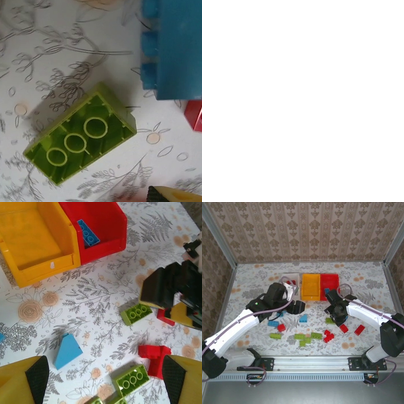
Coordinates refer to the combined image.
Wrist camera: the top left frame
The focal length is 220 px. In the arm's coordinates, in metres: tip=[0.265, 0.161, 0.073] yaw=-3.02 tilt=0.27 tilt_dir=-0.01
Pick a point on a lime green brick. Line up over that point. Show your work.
Lime green brick: pixel (81, 132)
Spot straight below the gripper: (88, 145)
Error right in the picture ≈ -0.004 m
Error up in the picture ≈ 0.009 m
Picture right, in the arm's axes = (cos(yaw), sin(yaw)) = (cos(-3.02), sin(-3.02)) = (-0.993, -0.121)
Picture up, in the arm's axes = (-sin(yaw), cos(yaw)) = (0.121, -0.993)
Move = error right × picture right + error up × picture up = -0.004 × (-0.993, -0.121) + 0.009 × (0.121, -0.993) = (0.005, -0.008) m
New position = tip + move = (0.265, 0.161) + (0.005, -0.008) = (0.270, 0.153) m
Distance to move = √(0.005² + (-0.008)²) = 0.009 m
Already lined up (within 0.02 m)? 0.009 < 0.02, so yes
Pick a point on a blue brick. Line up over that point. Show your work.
Blue brick: pixel (181, 32)
Spot straight below the gripper: (88, 145)
Error right in the picture ≈ 0.038 m
Error up in the picture ≈ 0.064 m
Picture right, in the arm's axes = (cos(yaw), sin(yaw)) = (cos(-3.02), sin(-3.02)) = (-0.993, -0.121)
Picture up, in the arm's axes = (-sin(yaw), cos(yaw)) = (0.121, -0.993)
Move = error right × picture right + error up × picture up = 0.038 × (-0.993, -0.121) + 0.064 × (0.121, -0.993) = (-0.030, -0.068) m
New position = tip + move = (0.265, 0.161) + (-0.030, -0.068) = (0.235, 0.093) m
Distance to move = √((-0.030)² + (-0.068)²) = 0.074 m
Already lined up (within 0.02 m)? 0.074 ≥ 0.02, so no
